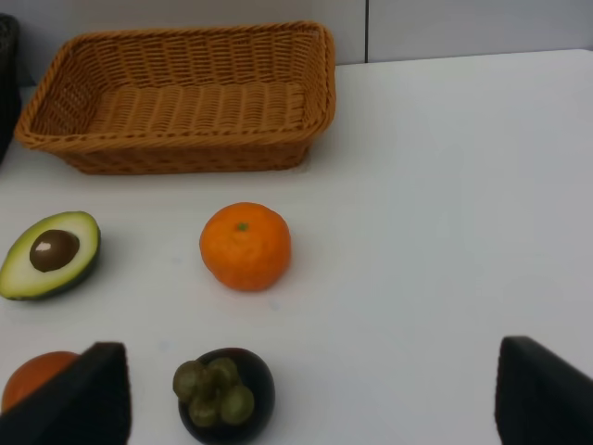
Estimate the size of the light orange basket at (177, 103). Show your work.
Actual size ≈ 31.2 cm
Edge pixels: (24, 109), (335, 93)
Size in the image = √((335 - 24)² + (109 - 93)²) = 311 px
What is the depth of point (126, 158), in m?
0.54
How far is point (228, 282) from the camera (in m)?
0.45
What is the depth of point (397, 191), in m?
0.52
